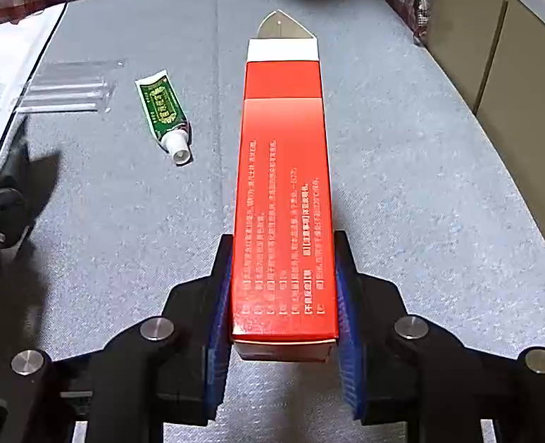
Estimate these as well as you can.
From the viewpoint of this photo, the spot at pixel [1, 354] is 8.7 inches away.
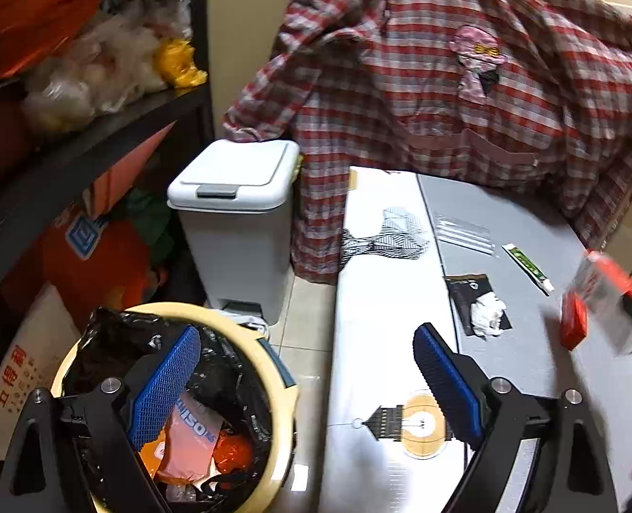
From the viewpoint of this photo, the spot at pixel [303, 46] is 16.0 inches away.
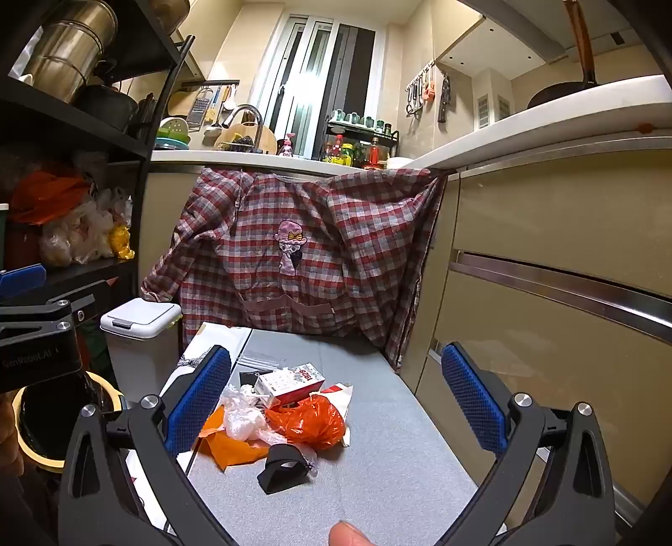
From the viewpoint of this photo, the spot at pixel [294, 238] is 27.9 inches away.
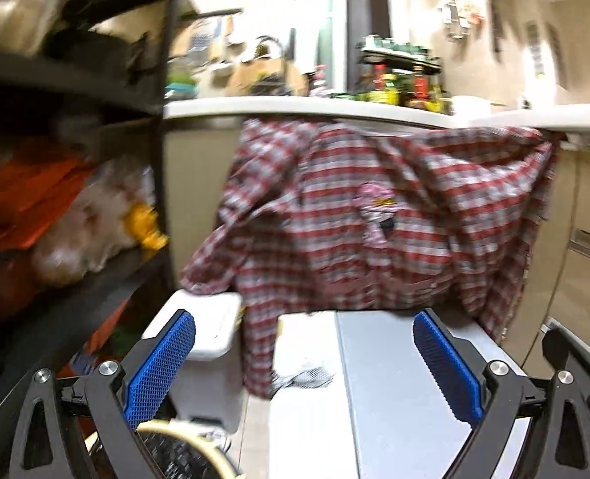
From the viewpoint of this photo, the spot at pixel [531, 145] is 14.3 inches away.
